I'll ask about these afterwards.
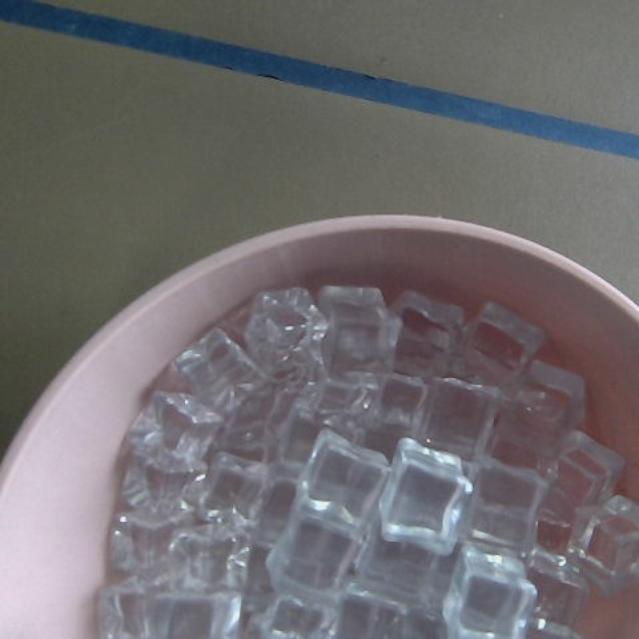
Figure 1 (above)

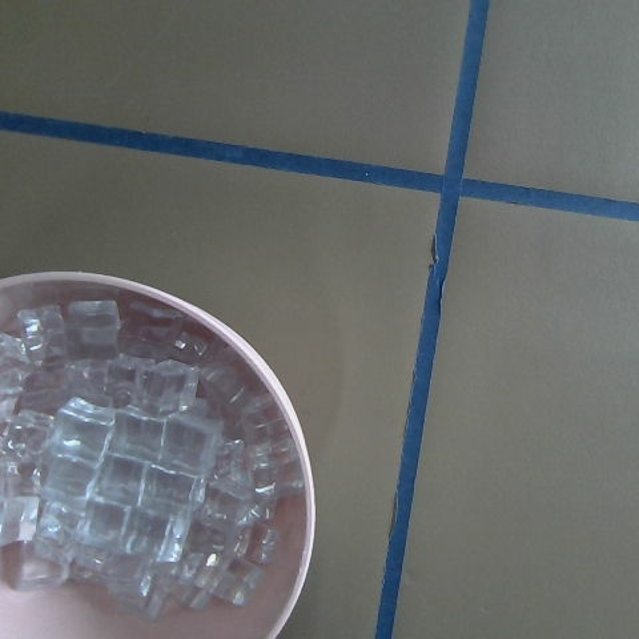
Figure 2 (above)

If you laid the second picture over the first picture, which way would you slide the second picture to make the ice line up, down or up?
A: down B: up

A

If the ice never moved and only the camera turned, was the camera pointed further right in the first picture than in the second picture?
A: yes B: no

B

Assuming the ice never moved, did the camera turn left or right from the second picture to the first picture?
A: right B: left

B

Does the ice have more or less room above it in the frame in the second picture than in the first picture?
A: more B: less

B

